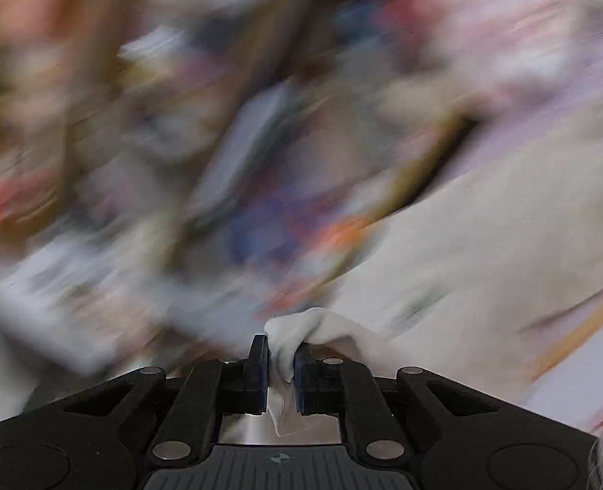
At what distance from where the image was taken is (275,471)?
0.165ft

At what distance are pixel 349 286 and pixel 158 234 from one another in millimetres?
352

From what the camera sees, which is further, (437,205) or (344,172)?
(344,172)

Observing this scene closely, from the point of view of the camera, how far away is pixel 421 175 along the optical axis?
1.640 feet

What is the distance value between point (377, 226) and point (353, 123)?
166mm

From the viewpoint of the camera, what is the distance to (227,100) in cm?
48.1

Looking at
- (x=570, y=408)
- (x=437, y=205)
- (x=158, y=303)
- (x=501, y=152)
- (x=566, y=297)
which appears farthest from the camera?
(x=158, y=303)

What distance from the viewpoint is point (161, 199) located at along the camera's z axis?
23.04 inches

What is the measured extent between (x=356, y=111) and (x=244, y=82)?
0.580 ft

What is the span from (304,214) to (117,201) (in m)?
0.342

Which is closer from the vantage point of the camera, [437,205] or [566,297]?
[566,297]

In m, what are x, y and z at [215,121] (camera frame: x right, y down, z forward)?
(-0.124, -0.182, 0.501)

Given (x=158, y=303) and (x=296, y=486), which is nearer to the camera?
(x=296, y=486)

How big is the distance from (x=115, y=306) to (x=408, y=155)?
689 mm

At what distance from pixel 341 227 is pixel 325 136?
0.151m

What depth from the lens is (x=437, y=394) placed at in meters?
0.079

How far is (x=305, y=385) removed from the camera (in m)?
0.091

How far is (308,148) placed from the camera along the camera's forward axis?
58.0cm

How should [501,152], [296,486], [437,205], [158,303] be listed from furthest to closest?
[158,303] > [437,205] > [501,152] > [296,486]

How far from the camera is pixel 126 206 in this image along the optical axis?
60.0cm

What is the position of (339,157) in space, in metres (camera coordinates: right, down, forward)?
(0.063, -0.144, 0.582)

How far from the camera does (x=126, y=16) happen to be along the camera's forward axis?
0.412m

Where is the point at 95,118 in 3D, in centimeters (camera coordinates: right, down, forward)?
(-33.7, -21.4, 50.6)
